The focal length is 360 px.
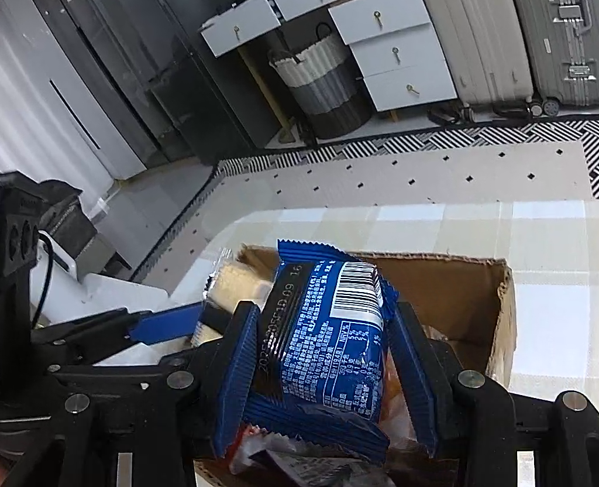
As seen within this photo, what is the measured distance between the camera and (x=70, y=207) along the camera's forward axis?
147.7 cm

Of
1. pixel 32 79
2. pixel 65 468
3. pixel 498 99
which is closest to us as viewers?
pixel 65 468

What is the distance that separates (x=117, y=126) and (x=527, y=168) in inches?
106.70

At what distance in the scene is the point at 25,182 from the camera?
122 mm

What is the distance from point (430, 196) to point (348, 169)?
16.37 inches

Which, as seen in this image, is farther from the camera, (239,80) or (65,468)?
(239,80)

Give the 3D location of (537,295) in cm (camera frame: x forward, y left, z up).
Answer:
(22.2, -17.5, -4.1)

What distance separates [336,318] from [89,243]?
1.784m

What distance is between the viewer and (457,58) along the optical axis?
1036 mm

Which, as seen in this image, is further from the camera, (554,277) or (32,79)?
(32,79)

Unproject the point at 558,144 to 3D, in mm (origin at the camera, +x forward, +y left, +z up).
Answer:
(866, -797, 297)

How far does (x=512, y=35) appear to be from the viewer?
85.6 cm

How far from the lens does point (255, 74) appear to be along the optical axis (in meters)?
1.589

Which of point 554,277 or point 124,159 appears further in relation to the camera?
point 124,159

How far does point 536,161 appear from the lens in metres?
0.874

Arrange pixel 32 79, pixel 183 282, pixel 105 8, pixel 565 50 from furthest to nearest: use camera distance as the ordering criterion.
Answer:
1. pixel 32 79
2. pixel 105 8
3. pixel 565 50
4. pixel 183 282

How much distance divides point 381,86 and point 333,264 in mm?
1363

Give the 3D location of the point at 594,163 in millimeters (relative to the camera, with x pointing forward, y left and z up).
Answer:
(742, -830, 216)

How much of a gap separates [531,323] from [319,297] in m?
0.184

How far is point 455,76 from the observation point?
1.099 meters

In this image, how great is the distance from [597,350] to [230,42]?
1.615 meters

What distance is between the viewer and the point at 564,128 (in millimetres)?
894

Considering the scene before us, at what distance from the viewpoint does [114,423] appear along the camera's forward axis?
6.7cm
